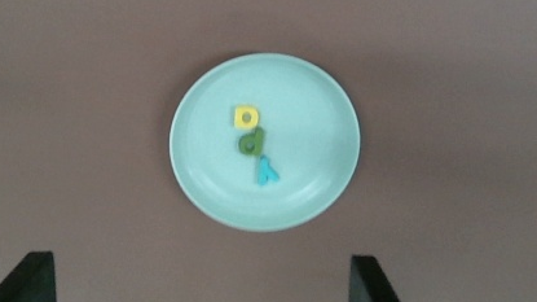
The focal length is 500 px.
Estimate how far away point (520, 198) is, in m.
0.572
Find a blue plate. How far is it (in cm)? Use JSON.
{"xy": [309, 126], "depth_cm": 53.7}
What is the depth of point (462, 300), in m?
0.610
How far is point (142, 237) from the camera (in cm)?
58.0
